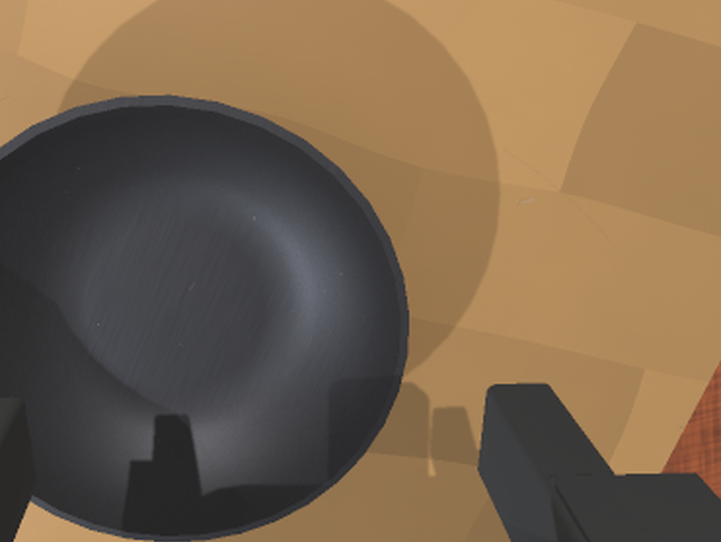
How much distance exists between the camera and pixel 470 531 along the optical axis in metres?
0.346

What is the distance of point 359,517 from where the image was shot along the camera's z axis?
0.335 meters

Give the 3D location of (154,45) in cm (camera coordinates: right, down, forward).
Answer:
(-6.9, -7.5, 25.9)

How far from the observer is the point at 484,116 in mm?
285

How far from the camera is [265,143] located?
0.814 ft

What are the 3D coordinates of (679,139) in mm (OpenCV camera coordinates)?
(112, -46, 299)

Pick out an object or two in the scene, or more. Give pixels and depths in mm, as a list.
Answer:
- bowl [168, 314]: 287 mm

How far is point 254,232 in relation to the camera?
282 millimetres

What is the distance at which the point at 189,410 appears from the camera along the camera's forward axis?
0.989 feet

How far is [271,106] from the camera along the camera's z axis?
0.272m

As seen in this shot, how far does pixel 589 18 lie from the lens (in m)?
0.279
